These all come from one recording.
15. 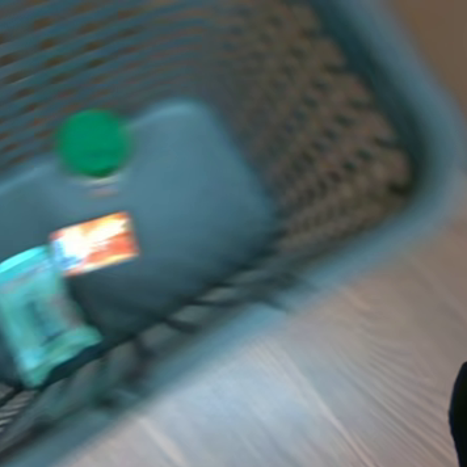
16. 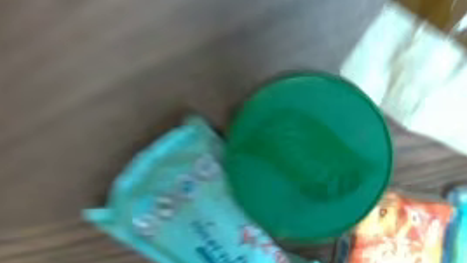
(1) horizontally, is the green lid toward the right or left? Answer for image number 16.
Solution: right
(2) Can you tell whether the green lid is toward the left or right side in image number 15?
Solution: left
